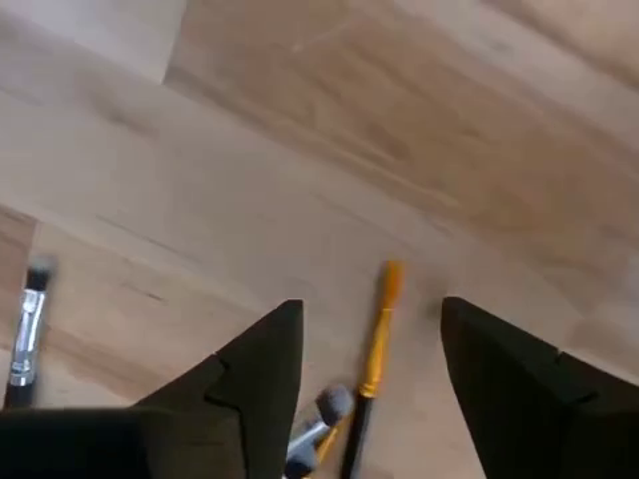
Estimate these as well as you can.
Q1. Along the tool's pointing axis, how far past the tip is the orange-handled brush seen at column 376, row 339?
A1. 0.006 meters

